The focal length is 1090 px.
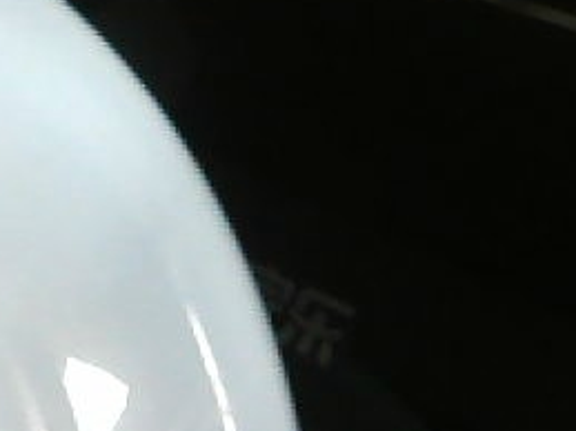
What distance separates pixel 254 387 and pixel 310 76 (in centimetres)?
15.4

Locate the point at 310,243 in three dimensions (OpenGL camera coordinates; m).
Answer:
(0.005, -0.006, -0.251)

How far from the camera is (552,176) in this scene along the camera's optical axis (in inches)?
9.57

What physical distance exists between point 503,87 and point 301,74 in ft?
0.158

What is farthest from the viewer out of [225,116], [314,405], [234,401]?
[225,116]

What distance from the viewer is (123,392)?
0.436 feet

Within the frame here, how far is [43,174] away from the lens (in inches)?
5.42

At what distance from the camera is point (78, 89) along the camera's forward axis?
13.5cm

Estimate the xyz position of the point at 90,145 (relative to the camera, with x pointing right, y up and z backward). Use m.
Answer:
(-0.024, 0.009, -0.136)

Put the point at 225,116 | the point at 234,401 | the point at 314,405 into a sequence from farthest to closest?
the point at 225,116, the point at 314,405, the point at 234,401

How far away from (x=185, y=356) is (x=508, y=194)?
0.432ft

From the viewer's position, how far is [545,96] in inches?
9.81

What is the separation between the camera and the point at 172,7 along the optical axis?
11.05 inches

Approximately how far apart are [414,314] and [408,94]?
53mm

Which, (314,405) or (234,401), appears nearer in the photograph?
(234,401)

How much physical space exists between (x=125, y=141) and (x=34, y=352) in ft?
0.096

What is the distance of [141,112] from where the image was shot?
0.132m

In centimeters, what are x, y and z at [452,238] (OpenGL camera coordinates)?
(3.7, -0.5, -24.4)

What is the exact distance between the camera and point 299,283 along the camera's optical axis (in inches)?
9.79

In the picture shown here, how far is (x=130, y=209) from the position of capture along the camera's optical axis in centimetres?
13.4

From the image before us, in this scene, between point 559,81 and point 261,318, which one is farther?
point 559,81

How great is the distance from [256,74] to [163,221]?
141 mm

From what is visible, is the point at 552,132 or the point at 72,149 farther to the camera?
the point at 552,132
